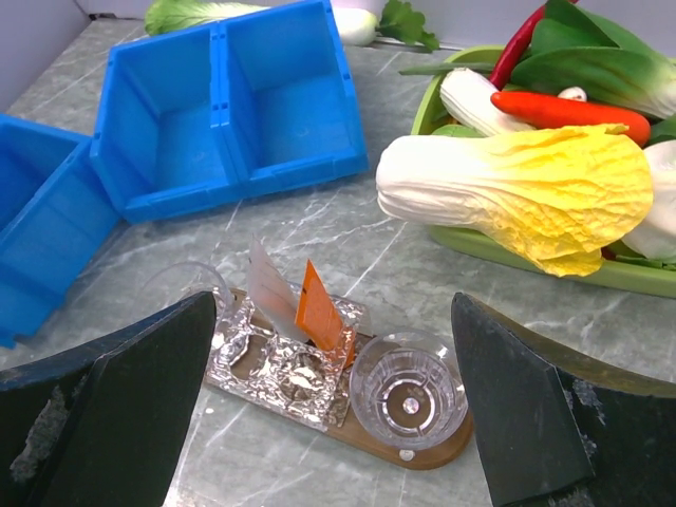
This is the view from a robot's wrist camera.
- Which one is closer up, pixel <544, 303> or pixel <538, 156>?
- pixel <538, 156>
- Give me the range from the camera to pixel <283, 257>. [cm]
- 49.2 cm
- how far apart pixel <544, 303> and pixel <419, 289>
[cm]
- 12.7 cm
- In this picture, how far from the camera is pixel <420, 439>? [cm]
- 34.4 cm
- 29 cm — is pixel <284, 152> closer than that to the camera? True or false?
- false
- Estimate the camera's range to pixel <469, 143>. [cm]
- 34.7 cm
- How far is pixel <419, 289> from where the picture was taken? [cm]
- 44.9 cm
